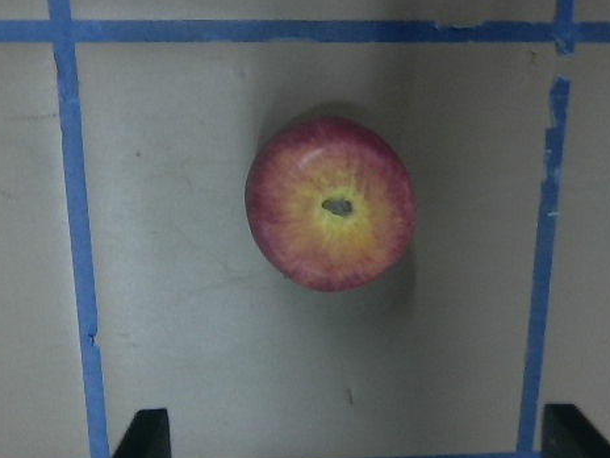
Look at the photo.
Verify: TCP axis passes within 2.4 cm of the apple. no
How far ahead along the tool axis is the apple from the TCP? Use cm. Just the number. 9.1
